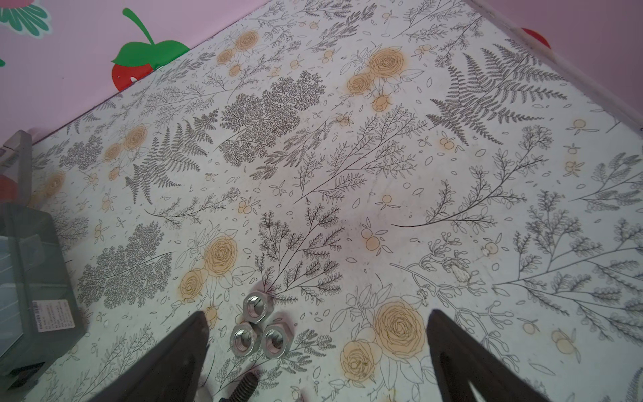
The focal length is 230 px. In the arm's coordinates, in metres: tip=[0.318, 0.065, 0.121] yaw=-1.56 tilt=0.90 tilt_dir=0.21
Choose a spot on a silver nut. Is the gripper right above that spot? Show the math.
Silver nut: at (258, 303)
Going straight down, the gripper lands at: (349, 314)
Error right in the image: about -0.085 m
Error up in the image: about 0.007 m
Image right, in the arm's axes = (cos(yaw), sin(yaw)) = (cos(-1.56), sin(-1.56)) = (0.011, -1.000)
Image up, in the arm's axes = (-sin(yaw), cos(yaw)) = (1.000, 0.011)
Move = error right * image right + error up * image up = -0.085 * (0.011, -1.000) + 0.007 * (1.000, 0.011) = (0.006, 0.085) m
Goal = tip + move = (0.318, 0.065) + (0.006, 0.085) = (0.324, 0.150) m
Length of the move = sqrt(0.006^2 + 0.085^2) = 0.085 m
Lined up (within 0.02 m)? 0.085 >= 0.02, so no
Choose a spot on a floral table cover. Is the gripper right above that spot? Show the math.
Floral table cover: at (356, 161)
Going straight down, the gripper lands at: (349, 314)
Error right in the image: about 0.014 m
Error up in the image: about 0.137 m
Image right, in the arm's axes = (cos(yaw), sin(yaw)) = (cos(-1.56), sin(-1.56)) = (0.011, -1.000)
Image up, in the arm's axes = (-sin(yaw), cos(yaw)) = (1.000, 0.011)
Move = error right * image right + error up * image up = 0.014 * (0.011, -1.000) + 0.137 * (1.000, 0.011) = (0.137, -0.012) m
Goal = tip + move = (0.318, 0.065) + (0.137, -0.012) = (0.455, 0.053) m
Length of the move = sqrt(0.137^2 + (-0.012)^2) = 0.138 m
Lined up (within 0.02 m)? 0.138 >= 0.02, so no
